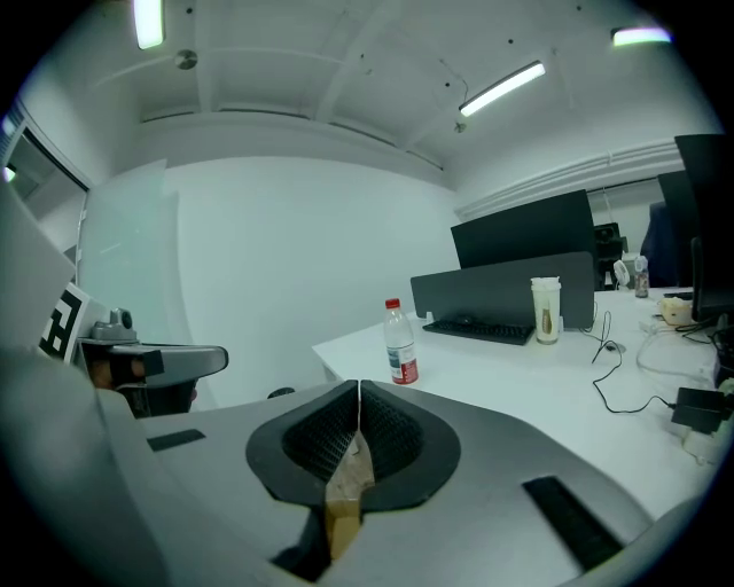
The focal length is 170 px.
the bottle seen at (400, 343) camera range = 35 centimeters
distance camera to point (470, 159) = 255 centimeters
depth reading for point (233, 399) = 113 centimeters
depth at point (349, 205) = 179 centimeters
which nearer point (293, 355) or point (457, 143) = point (293, 355)
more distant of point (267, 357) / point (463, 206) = point (463, 206)
